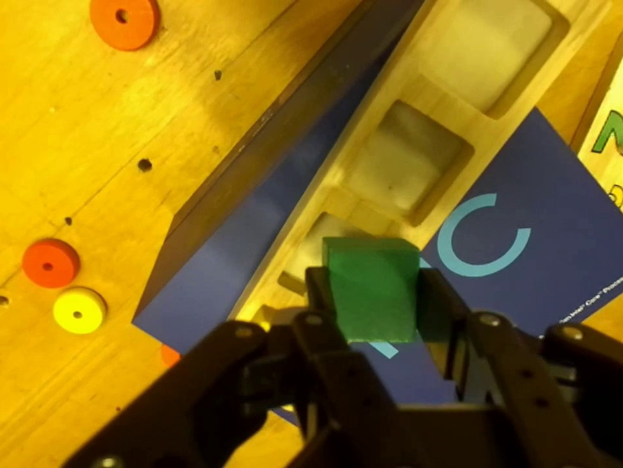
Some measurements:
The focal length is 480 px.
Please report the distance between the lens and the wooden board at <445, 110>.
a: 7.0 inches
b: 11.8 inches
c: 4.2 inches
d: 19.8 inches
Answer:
a
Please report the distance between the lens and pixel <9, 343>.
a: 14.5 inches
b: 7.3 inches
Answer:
a
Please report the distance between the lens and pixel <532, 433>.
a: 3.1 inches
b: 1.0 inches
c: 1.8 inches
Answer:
a
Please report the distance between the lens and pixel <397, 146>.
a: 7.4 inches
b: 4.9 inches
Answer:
a
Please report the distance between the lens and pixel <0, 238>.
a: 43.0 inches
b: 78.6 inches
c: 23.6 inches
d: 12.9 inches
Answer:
d
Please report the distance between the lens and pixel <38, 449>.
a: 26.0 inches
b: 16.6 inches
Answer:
b
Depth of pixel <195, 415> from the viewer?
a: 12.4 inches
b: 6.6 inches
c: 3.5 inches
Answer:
c
